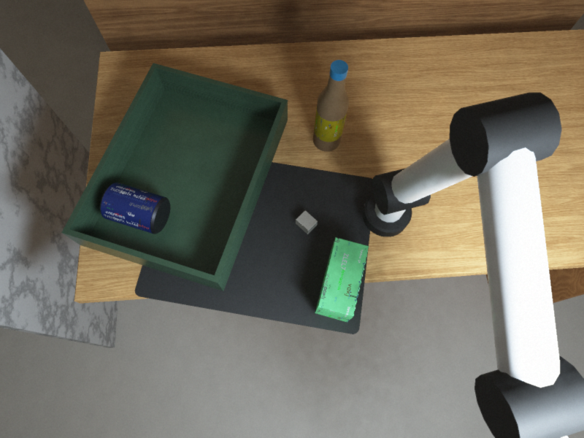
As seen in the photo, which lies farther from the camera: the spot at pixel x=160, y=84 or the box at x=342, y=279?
The spot at pixel x=160, y=84 is the farther one.
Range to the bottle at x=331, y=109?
It's about 78.6 cm away.
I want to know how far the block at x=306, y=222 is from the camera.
About 83.8 cm.
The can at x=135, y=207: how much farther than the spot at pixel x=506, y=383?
About 38.6 cm further away.
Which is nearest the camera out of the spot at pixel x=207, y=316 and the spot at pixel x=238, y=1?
Looks like the spot at pixel x=238, y=1.
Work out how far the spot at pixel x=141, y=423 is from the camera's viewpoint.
Roughly 146.8 cm.
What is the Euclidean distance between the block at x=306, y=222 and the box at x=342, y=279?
It's about 14.9 cm.
